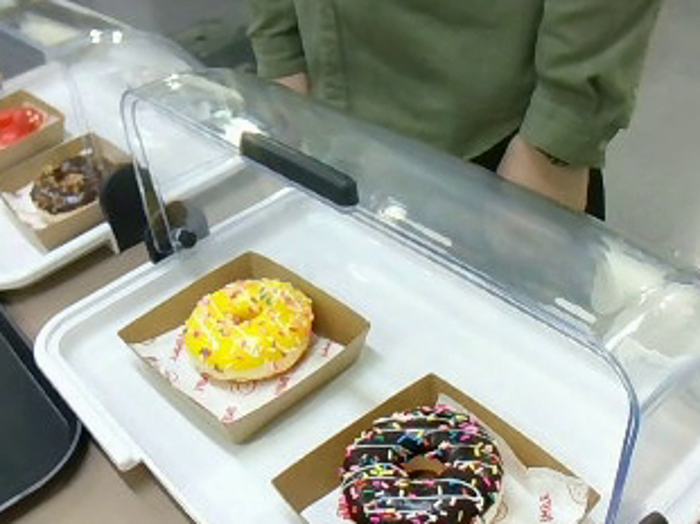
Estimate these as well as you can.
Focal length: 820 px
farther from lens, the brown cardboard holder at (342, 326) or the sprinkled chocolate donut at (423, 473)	The brown cardboard holder
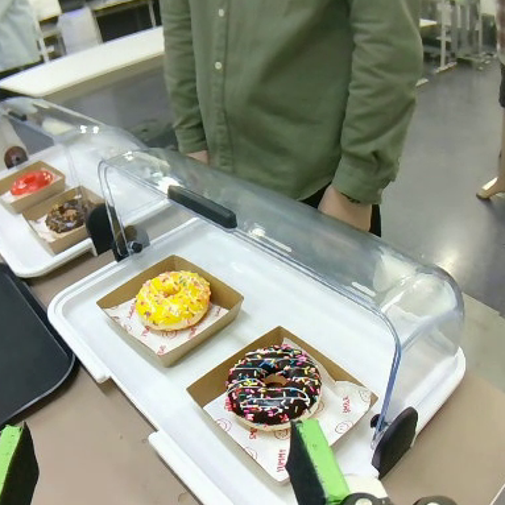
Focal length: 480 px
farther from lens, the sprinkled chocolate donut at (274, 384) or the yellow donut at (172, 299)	The yellow donut
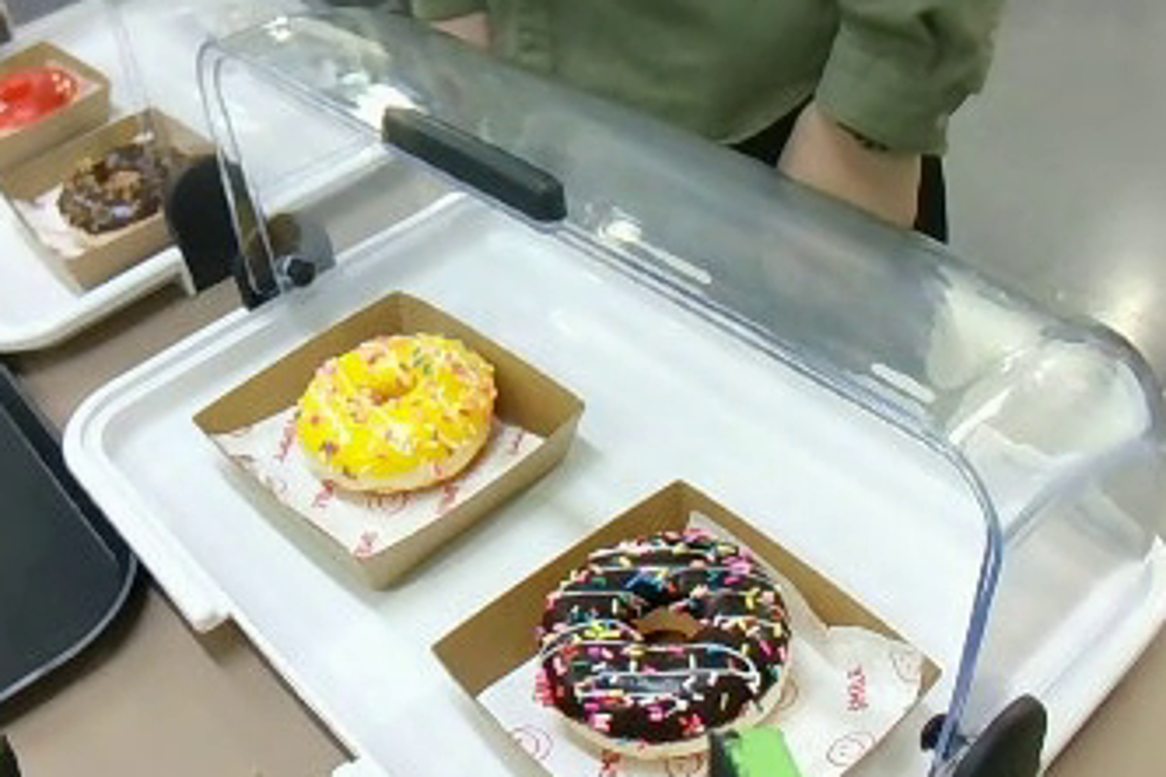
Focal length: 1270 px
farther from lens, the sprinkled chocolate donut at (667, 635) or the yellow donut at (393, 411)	The yellow donut
